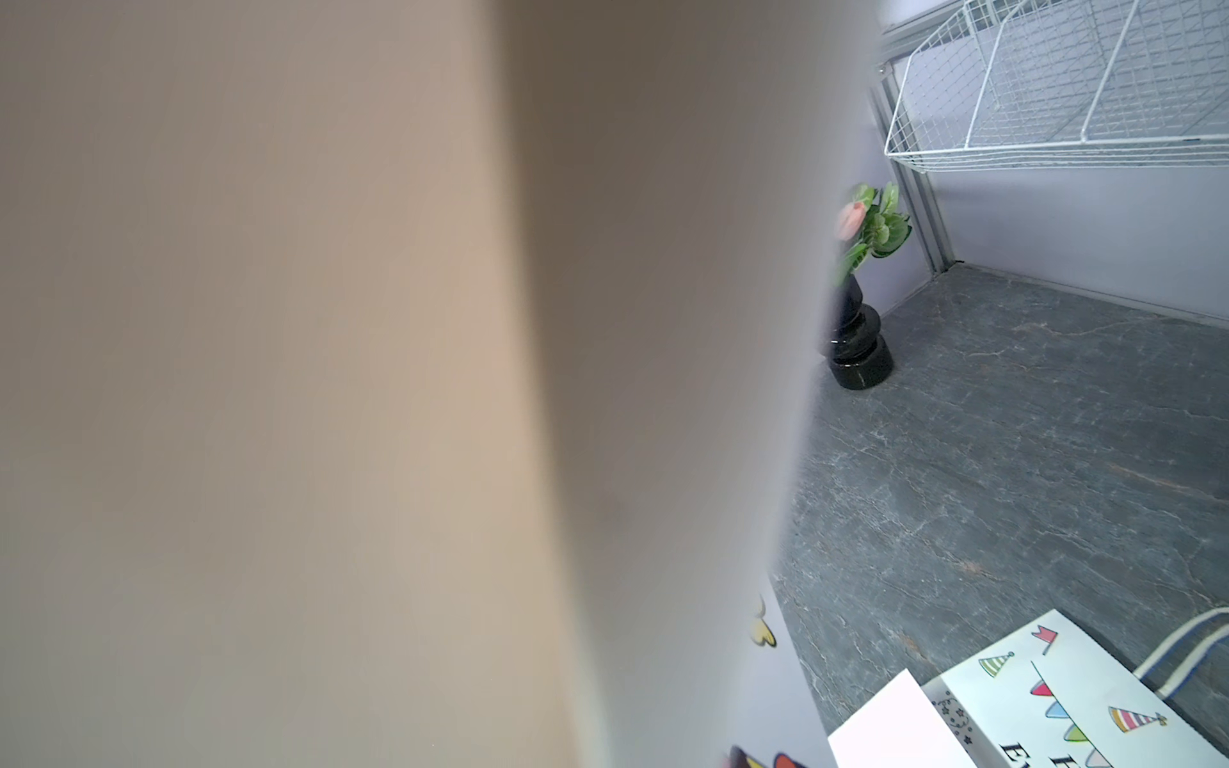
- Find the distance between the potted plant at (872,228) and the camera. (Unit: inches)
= 22.0
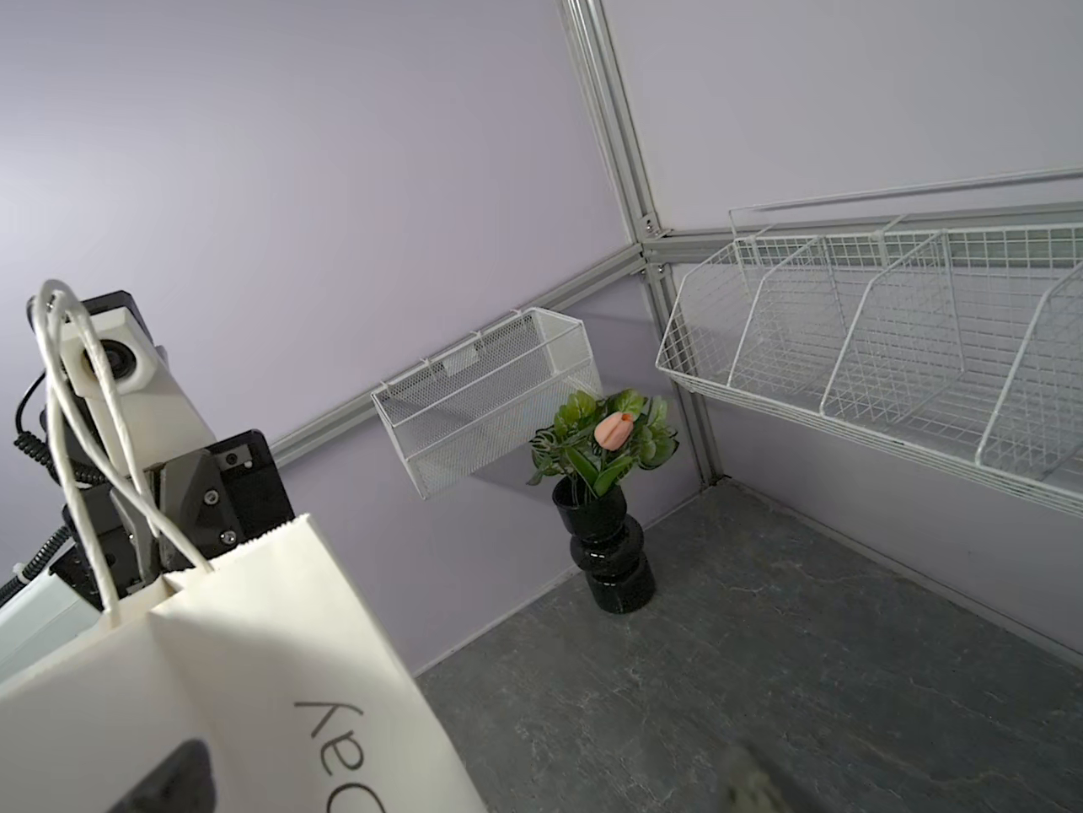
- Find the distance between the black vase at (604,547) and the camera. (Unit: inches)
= 29.8
